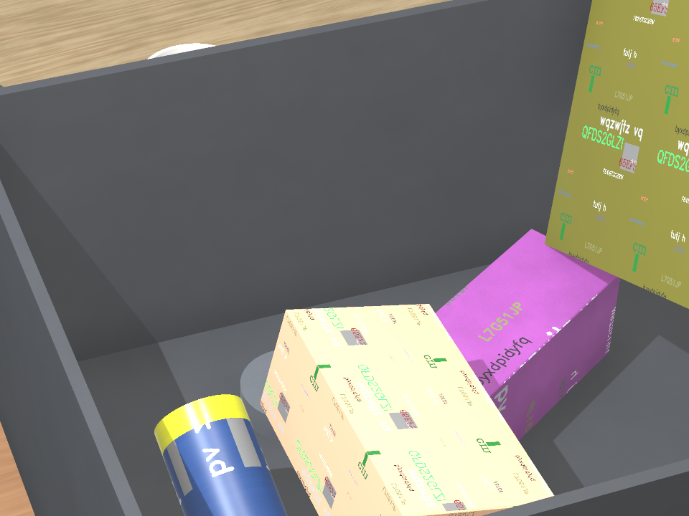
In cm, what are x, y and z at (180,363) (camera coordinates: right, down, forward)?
(-10.5, 6.8, 131.2)

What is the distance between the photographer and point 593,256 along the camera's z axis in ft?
4.088

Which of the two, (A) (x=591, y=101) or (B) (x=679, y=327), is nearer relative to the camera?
(A) (x=591, y=101)

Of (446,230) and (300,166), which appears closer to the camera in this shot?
(300,166)

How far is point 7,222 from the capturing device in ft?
3.528

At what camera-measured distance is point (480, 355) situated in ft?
4.018

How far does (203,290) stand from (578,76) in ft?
0.899

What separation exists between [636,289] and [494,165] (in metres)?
0.135

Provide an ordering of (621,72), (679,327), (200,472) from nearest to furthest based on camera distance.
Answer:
1. (200,472)
2. (621,72)
3. (679,327)

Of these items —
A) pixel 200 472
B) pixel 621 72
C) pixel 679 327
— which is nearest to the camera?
pixel 200 472

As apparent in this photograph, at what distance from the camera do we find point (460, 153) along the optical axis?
4.337 feet

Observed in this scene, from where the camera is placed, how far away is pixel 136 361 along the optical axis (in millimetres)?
1313

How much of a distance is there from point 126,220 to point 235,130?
87mm

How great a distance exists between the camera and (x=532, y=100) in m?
1.316

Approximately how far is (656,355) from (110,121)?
0.391 meters

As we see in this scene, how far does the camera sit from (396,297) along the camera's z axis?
1.368 m

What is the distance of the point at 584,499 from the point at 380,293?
1.478 feet

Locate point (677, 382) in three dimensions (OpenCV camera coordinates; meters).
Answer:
(0.213, 0.080, 1.313)

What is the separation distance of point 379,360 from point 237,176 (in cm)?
20.9

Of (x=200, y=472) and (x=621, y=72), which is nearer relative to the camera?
(x=200, y=472)

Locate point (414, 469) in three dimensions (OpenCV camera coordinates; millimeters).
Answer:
(35, 107, 1035)

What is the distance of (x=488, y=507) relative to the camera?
102.4 centimetres

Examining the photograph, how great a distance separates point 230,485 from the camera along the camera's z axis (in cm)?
112.3
